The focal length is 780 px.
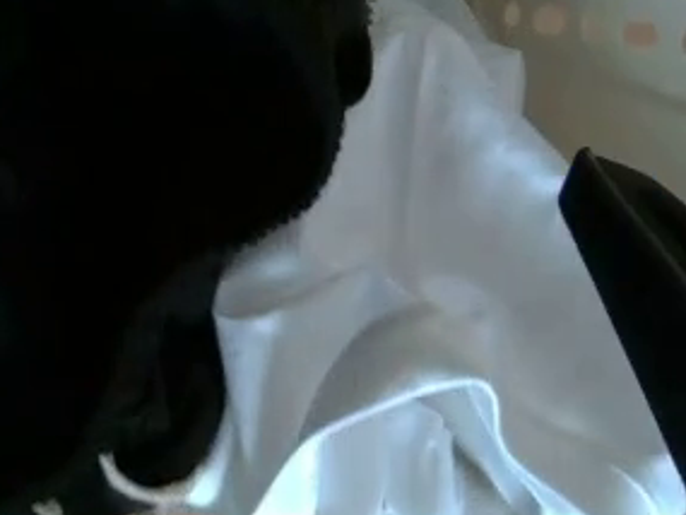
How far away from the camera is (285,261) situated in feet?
0.853

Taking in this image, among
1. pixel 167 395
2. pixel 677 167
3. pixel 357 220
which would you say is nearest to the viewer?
pixel 167 395

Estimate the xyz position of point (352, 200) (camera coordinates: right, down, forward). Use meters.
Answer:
(0.003, -0.020, 0.279)

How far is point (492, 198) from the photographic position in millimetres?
291

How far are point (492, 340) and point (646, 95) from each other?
0.233 meters

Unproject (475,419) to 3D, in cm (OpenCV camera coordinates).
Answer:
(4.5, 5.6, 28.5)

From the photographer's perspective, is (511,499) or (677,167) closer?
(511,499)

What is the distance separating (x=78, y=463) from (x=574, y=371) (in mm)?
167

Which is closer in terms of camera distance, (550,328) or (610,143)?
(550,328)

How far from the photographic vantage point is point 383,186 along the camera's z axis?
0.285 m

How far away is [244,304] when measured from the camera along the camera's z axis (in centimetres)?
25.5

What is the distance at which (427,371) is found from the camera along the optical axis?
9.77 inches

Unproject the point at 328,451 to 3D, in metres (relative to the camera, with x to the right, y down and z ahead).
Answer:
(-0.006, 0.066, 0.274)

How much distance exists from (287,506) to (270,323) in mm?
62

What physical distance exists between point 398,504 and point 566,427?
0.065 metres

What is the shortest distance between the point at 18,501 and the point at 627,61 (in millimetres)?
396

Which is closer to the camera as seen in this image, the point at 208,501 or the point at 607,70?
the point at 208,501

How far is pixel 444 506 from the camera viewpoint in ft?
0.971

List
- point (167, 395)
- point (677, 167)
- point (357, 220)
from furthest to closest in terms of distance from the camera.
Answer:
point (677, 167), point (357, 220), point (167, 395)

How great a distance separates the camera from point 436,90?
300 millimetres

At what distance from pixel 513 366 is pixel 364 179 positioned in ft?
0.269

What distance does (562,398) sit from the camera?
0.914 feet

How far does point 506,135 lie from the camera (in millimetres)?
297
